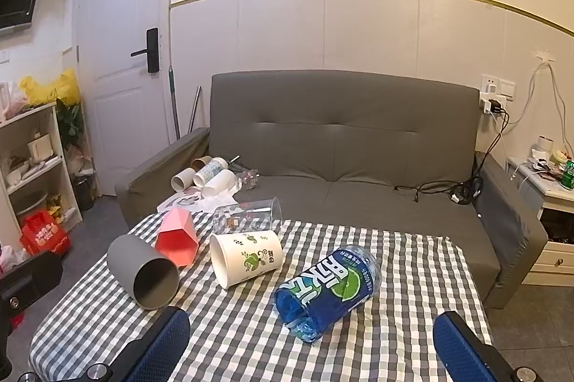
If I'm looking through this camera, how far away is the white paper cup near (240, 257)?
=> 34.4 cm
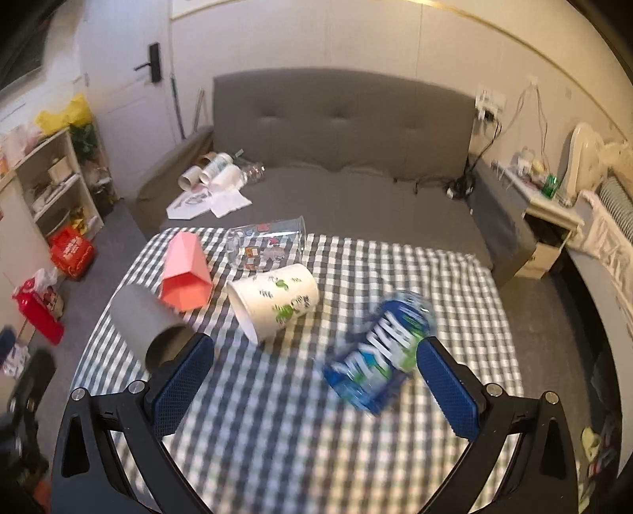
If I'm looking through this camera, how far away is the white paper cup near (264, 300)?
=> 22.1 cm
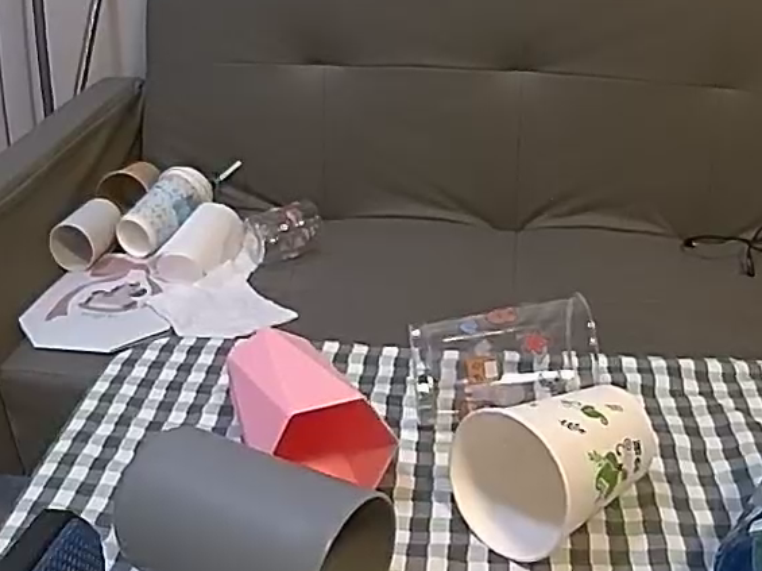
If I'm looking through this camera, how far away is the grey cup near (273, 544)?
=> 28.7 cm
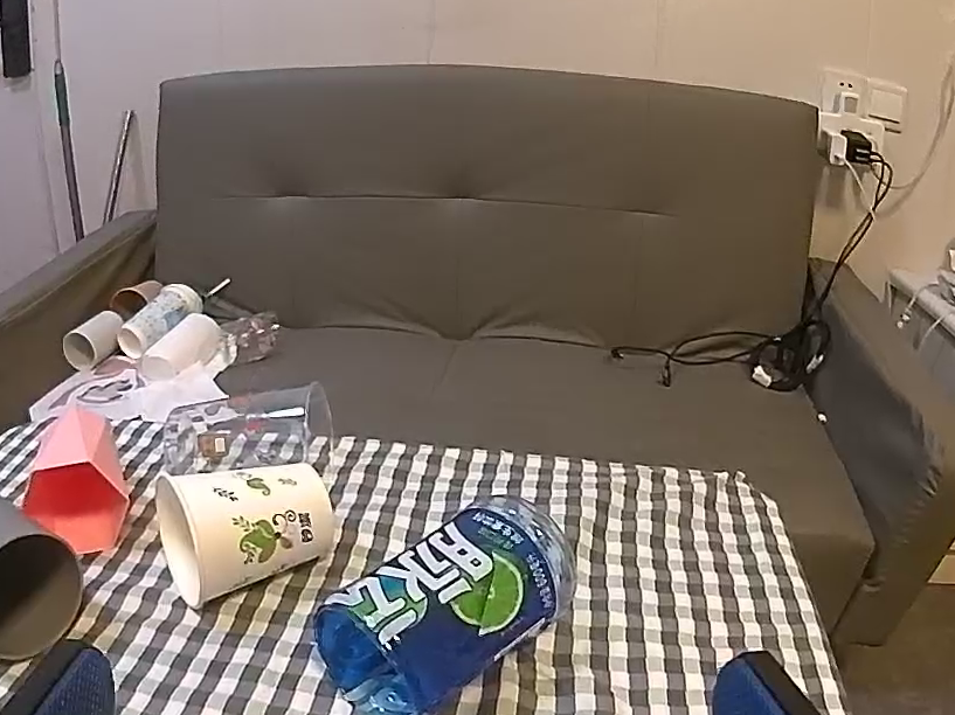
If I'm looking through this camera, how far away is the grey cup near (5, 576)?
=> 35.5 cm
